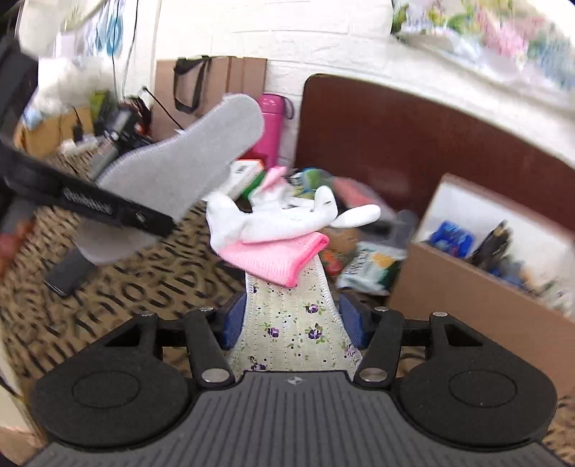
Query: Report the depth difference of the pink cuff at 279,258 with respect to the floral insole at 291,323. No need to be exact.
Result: ~3 cm.
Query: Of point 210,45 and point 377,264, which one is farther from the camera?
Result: Point 210,45.
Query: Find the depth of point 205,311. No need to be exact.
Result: ~9 cm.
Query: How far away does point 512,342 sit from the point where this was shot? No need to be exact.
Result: ~19 cm.
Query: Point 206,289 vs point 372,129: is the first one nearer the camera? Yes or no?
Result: Yes.
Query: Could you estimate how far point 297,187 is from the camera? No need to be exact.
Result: ~46 cm.
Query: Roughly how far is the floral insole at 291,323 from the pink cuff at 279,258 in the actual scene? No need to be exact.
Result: ~4 cm.
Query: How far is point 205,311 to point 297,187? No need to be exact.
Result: ~39 cm.
